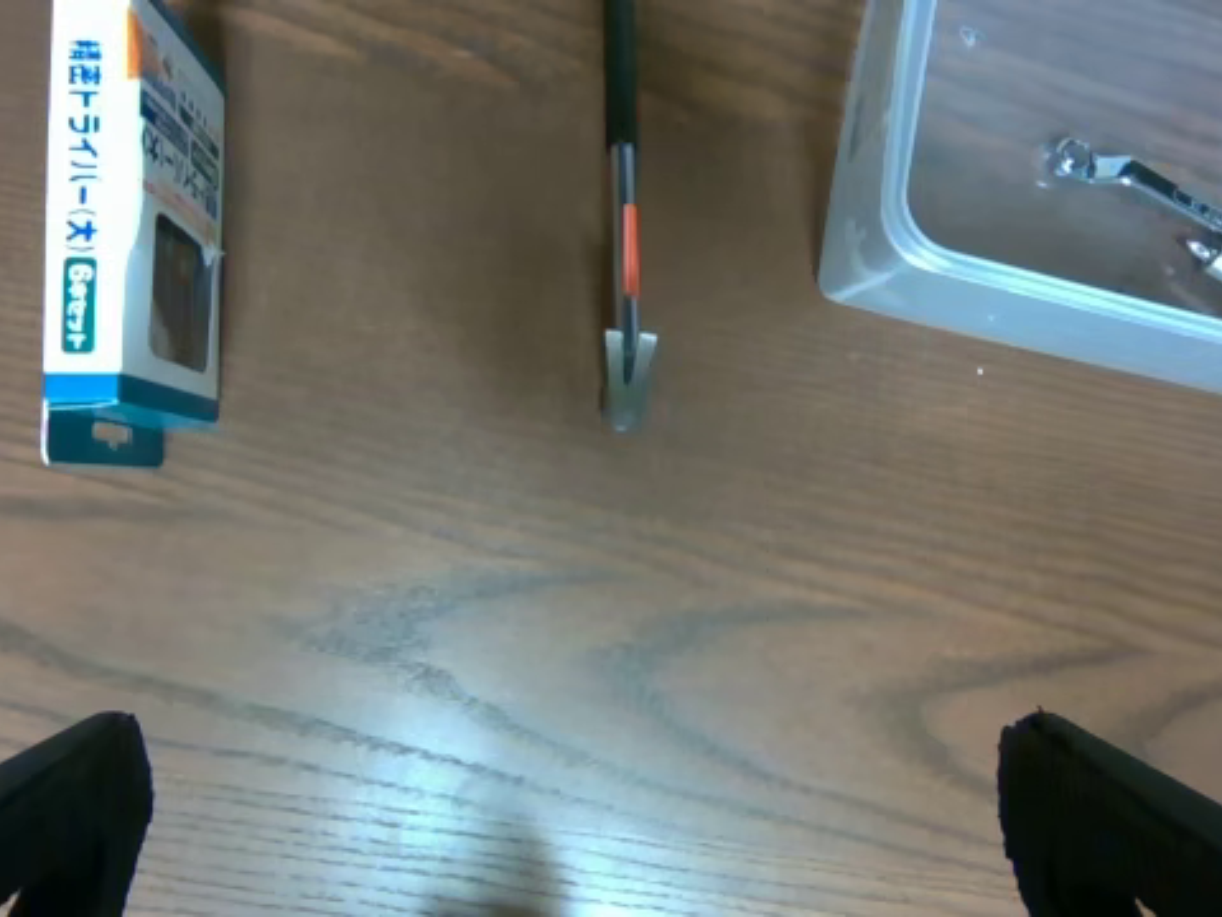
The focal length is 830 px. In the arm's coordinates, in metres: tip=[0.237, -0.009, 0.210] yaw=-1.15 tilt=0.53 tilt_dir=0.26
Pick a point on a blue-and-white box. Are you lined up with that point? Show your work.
Blue-and-white box: at (138, 92)
Where the gripper would land: (549, 584)
Gap right in the image ≈ -0.125 m
Gap up in the image ≈ 0.148 m
Image right, in the arm's axes = (cos(yaw), sin(yaw)) = (cos(-1.15), sin(-1.15)) = (0.408, -0.913)
Image up, in the arm's axes = (-sin(yaw), cos(yaw)) = (0.913, 0.408)
Move = gap right × image right + gap up × image up = -0.125 × (0.408, -0.913) + 0.148 × (0.913, 0.408) = (0.084, 0.175) m
Target = tip + move = (0.237, -0.009) + (0.084, 0.175) = (0.321, 0.166) m
Length of the move = √(0.084² + 0.175²) = 0.194 m
Lined up (within 0.02 m)? 0.194 ≥ 0.02, so no
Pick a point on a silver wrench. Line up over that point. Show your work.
Silver wrench: at (1101, 169)
Where the gripper would land: (549, 584)
Gap right in the image ≈ 0.222 m
Gap up in the image ≈ 0.171 m
Image right, in the arm's axes = (cos(yaw), sin(yaw)) = (cos(-1.15), sin(-1.15)) = (0.408, -0.913)
Image up, in the arm's axes = (-sin(yaw), cos(yaw)) = (0.913, 0.408)
Move = gap right × image right + gap up × image up = 0.222 × (0.408, -0.913) + 0.171 × (0.913, 0.408) = (0.247, -0.133) m
Target = tip + move = (0.237, -0.009) + (0.247, -0.133) = (0.484, -0.142) m
Length of the move = √(0.247² + (-0.133)²) = 0.281 m
Lined up already (within 0.02 m)? 0.281 ≥ 0.02, so no
